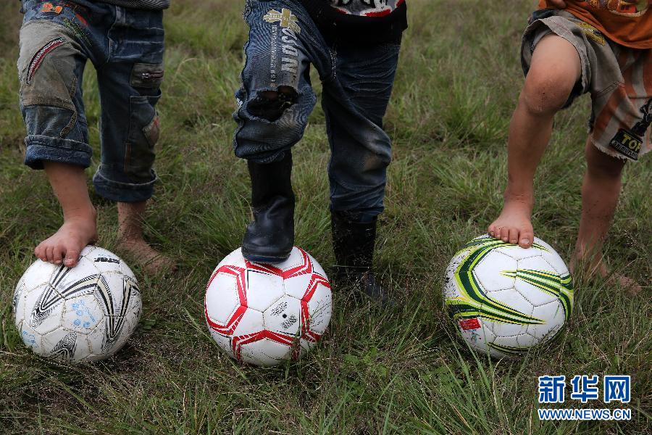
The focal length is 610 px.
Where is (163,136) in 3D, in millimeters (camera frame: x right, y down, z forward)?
(-1034, -514, 3889)

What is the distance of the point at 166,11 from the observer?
6.32 meters

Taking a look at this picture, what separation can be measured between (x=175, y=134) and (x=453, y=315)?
2.38 metres

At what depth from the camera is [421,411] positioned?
6.36ft

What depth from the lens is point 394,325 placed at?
7.74 feet

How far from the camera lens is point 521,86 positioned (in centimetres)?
446

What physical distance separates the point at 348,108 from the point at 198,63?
2958 millimetres

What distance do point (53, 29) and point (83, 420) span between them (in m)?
1.37

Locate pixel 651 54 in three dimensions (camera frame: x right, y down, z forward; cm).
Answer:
(129, -64, 242)

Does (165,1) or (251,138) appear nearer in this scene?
(251,138)

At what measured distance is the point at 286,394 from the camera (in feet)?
6.90

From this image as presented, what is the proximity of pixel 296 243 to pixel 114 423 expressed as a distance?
113 cm

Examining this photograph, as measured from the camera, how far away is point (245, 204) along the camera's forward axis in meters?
3.25

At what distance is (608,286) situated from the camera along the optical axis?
2.56 m

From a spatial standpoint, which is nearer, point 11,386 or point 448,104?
point 11,386

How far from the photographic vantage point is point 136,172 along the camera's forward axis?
2.84 m

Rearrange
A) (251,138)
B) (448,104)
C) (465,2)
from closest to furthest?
(251,138) → (448,104) → (465,2)

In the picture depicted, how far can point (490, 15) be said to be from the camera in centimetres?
588

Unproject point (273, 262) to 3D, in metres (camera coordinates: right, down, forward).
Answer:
(-0.18, 0.16, 2.12)

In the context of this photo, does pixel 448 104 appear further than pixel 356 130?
Yes

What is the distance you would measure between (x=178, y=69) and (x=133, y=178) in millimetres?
2111

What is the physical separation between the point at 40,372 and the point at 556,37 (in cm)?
222

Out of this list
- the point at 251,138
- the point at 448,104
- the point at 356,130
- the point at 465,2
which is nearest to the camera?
the point at 251,138
